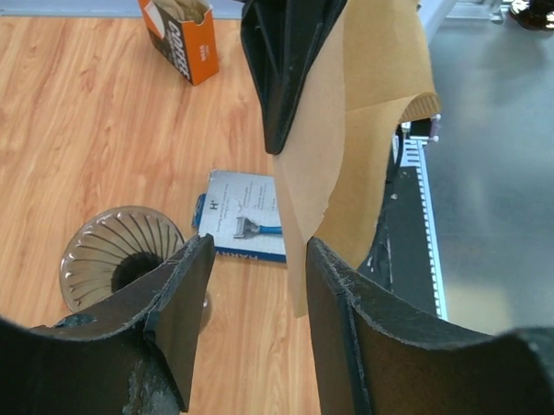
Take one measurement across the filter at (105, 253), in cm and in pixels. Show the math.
Physical size ~ 10.3 cm
Edges: (60, 281), (166, 217)
Size in the image = sqrt((166 - 60)**2 + (281 - 217)**2) = 124 px
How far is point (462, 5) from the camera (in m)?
0.748
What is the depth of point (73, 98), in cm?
67.6
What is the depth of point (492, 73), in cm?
67.5
